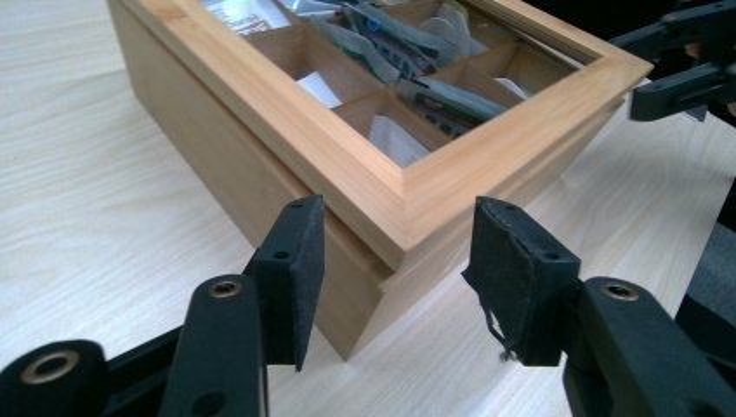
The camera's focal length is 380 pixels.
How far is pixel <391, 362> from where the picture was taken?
7.1 in

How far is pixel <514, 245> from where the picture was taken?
3.1 in

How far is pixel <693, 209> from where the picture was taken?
12.2 in

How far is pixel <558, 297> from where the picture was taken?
2.8 in

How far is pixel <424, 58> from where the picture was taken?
8.3 in

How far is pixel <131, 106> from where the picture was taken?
9.9 in

